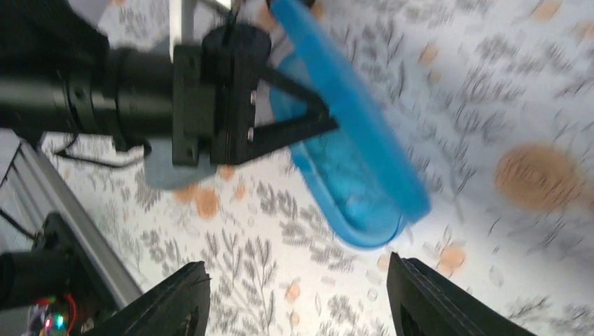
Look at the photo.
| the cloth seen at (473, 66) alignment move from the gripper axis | Right 11.1 cm, then up 4.9 cm |
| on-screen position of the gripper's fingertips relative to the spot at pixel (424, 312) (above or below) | Above |
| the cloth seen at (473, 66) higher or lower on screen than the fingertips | Higher |
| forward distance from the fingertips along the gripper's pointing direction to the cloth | 14.0 cm |
